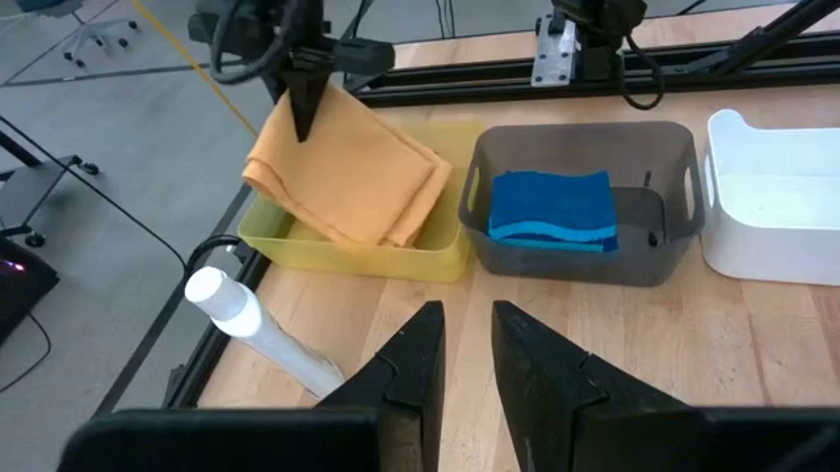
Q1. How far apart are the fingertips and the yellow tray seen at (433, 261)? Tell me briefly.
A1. About 0.29 m.

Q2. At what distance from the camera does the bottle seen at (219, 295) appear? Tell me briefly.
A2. Looks like 0.27 m.

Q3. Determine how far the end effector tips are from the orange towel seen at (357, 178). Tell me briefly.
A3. Distance is 0.35 m.

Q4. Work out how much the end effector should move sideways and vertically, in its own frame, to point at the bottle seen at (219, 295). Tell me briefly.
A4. Move 0.14 m left and 0.07 m down.

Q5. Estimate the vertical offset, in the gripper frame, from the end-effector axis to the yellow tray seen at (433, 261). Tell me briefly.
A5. You'd move 0.10 m down.

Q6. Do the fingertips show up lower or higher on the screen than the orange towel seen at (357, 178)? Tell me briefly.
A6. In the image, the fingertips appear lower than the orange towel seen at (357, 178).

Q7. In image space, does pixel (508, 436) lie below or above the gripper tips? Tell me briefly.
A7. Pixel (508, 436) appears below the gripper tips in the 2D image.

